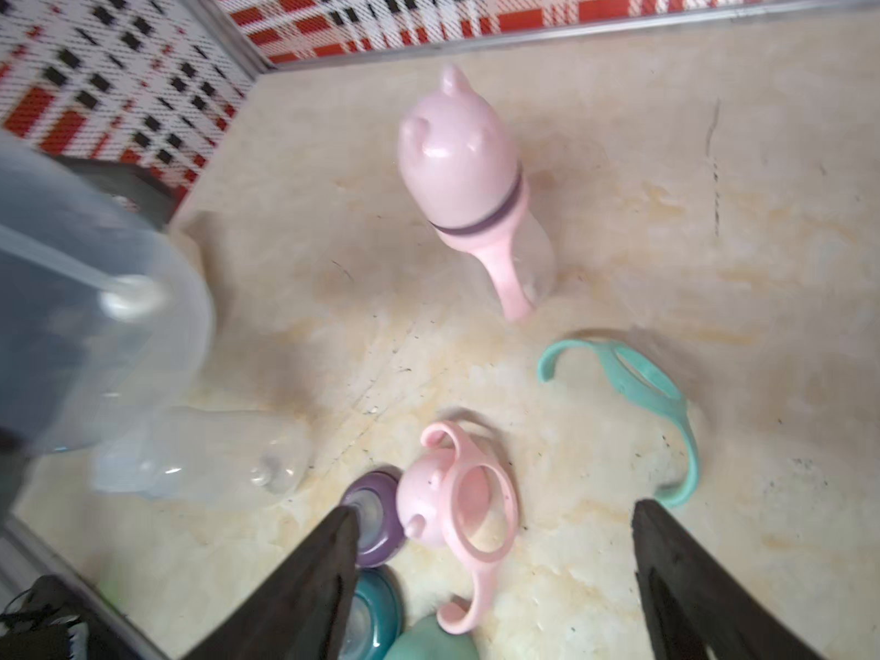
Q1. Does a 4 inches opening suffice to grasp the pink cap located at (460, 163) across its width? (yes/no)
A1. Yes.

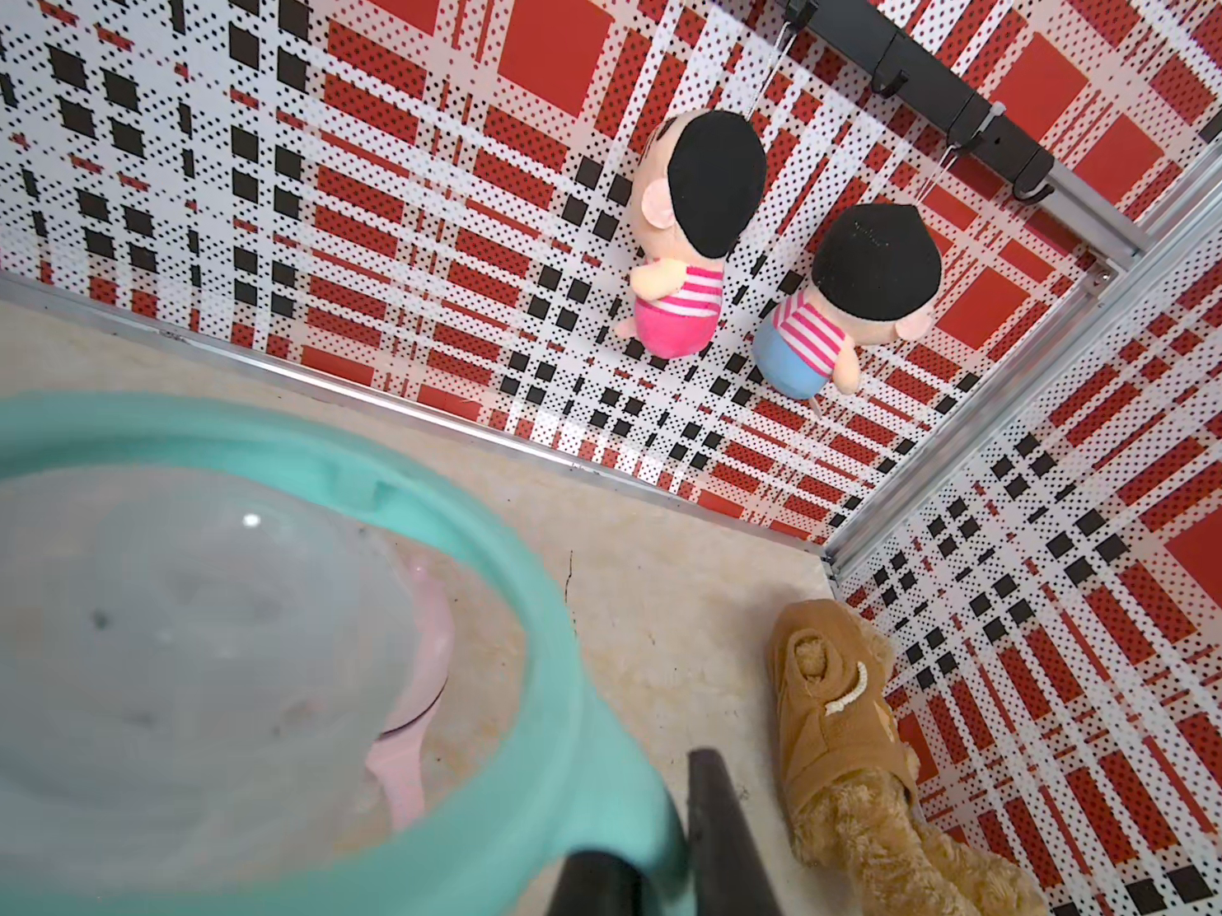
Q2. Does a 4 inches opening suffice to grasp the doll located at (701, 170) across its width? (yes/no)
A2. Yes.

